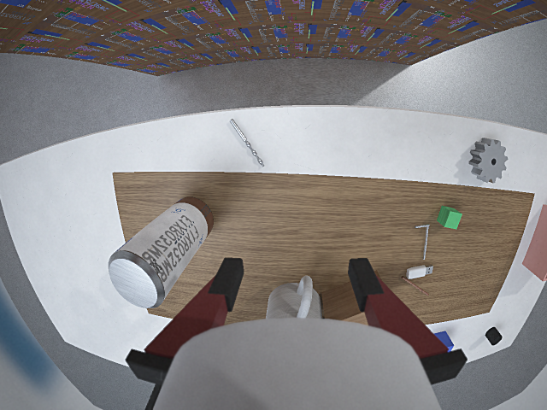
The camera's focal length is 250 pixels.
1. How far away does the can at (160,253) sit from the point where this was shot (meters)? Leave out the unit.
0.17
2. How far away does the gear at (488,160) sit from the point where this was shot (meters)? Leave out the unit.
0.21
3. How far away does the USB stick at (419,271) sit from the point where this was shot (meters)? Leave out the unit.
0.27
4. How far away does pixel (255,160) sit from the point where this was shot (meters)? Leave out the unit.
0.26
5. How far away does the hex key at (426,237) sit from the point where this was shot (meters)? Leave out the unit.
0.26
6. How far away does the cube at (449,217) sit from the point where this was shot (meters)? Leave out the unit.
0.23
